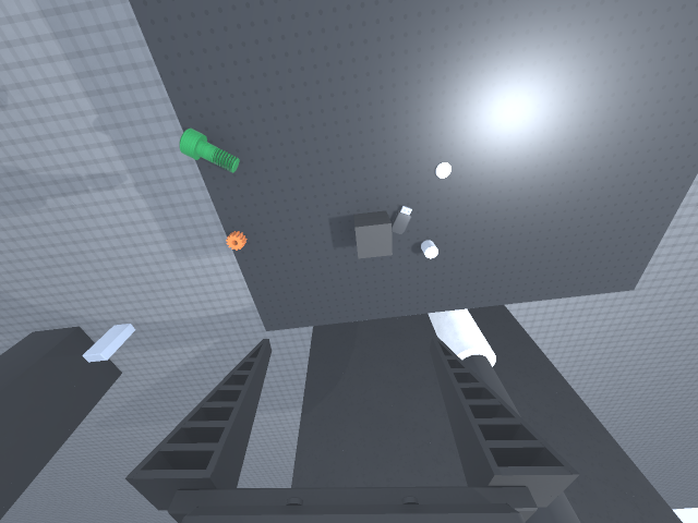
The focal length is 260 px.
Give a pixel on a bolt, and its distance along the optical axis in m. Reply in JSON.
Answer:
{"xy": [201, 148], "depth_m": 0.299}

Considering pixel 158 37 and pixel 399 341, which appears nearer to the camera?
pixel 158 37

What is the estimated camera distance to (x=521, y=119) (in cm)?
31.3

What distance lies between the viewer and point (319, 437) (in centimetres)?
61.9

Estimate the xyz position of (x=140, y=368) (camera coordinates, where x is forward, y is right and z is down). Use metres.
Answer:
(1.597, -1.295, 0.666)

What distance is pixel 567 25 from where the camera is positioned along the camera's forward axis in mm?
269

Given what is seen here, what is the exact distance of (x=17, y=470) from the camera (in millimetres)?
1102

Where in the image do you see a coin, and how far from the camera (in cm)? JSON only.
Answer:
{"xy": [443, 170], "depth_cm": 33.9}

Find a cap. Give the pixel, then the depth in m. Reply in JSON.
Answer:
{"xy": [429, 248], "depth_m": 0.376}

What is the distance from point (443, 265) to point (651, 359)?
2259mm

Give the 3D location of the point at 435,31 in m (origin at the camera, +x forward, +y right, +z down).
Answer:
(0.269, 0.091, -0.241)

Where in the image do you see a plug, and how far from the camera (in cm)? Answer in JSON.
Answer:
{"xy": [401, 220], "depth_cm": 36.7}

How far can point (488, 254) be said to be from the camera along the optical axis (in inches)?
16.10

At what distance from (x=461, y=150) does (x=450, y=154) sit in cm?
1.4

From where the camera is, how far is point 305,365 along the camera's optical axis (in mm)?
1614

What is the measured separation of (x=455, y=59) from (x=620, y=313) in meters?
1.889

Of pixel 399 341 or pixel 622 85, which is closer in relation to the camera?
pixel 622 85

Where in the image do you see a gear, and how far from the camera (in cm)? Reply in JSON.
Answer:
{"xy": [236, 240], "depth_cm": 37.0}

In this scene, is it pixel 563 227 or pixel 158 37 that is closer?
pixel 158 37

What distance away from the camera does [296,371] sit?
1.639 meters

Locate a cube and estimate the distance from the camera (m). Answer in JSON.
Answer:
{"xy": [373, 234], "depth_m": 0.336}

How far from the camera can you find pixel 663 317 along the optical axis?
146.6 centimetres

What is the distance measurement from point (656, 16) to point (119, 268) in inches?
68.06
